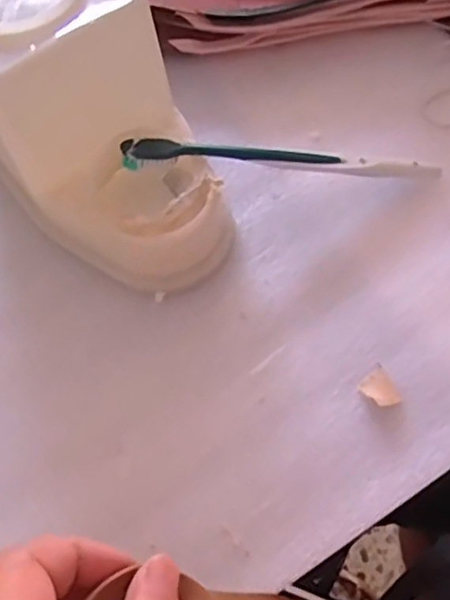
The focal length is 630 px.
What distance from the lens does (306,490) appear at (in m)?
0.292

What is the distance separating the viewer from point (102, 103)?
322mm

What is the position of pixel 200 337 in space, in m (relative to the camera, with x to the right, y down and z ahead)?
(-0.013, 0.020, 0.336)

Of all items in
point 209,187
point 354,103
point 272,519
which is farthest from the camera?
point 354,103

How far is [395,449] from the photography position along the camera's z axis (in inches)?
11.73

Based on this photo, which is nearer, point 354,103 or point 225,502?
point 225,502

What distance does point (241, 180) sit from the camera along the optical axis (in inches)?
15.18

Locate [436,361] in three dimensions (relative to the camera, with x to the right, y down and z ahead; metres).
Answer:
(0.107, 0.031, 0.318)

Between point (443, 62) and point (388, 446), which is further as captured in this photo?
point (443, 62)

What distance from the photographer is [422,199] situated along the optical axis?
14.41 inches

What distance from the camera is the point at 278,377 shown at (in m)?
0.320

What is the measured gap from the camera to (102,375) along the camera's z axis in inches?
13.09

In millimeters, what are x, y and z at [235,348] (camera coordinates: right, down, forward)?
(5, 25, 331)

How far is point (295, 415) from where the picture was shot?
0.310 meters

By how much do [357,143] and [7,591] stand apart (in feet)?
1.017

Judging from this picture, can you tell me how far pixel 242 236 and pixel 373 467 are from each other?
0.487 ft

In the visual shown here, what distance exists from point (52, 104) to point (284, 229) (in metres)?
0.145

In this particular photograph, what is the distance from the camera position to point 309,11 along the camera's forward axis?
428 mm

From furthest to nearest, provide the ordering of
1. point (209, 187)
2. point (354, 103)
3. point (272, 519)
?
point (354, 103), point (209, 187), point (272, 519)

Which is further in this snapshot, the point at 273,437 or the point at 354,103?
the point at 354,103

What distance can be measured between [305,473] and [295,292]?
0.097 metres

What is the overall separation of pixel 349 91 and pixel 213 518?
0.936 feet

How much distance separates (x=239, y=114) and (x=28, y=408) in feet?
0.751
